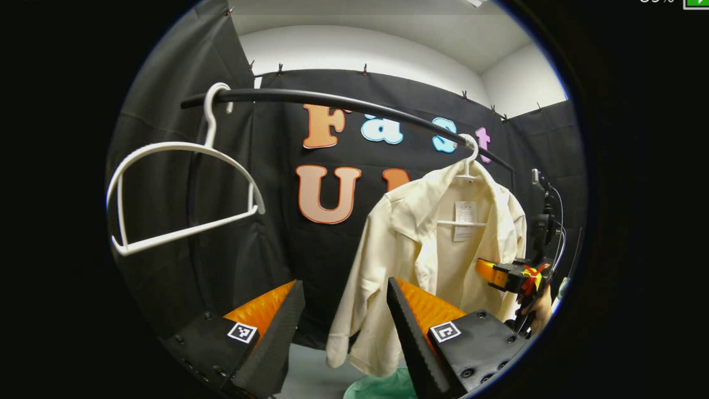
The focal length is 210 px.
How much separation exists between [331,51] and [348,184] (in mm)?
1305

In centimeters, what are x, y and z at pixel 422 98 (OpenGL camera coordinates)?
(39.7, 64.9, -96.5)

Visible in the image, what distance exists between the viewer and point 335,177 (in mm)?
907

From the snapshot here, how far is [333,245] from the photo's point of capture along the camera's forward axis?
93.8 cm

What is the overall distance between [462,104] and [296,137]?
1038 millimetres

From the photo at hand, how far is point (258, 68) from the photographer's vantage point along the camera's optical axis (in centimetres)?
103.3

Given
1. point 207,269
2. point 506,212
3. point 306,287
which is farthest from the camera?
point 306,287

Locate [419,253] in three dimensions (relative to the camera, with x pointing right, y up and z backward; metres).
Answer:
(0.109, -0.102, -0.313)

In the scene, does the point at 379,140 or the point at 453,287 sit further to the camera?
the point at 379,140

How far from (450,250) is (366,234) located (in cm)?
16.5

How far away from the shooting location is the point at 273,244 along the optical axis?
3.224 feet

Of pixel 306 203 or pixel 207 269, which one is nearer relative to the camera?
pixel 207 269

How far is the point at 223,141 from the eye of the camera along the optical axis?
0.734m

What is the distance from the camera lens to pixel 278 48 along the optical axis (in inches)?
43.61

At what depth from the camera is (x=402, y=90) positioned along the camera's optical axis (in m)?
0.948

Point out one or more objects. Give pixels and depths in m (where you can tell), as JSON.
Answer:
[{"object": "laundry hamper", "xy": [384, 396]}, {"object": "jacket", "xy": [428, 247], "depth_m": 0.305}, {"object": "black rail", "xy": [346, 101], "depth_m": 0.203}]

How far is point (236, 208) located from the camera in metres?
0.908

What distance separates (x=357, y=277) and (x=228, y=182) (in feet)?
2.703
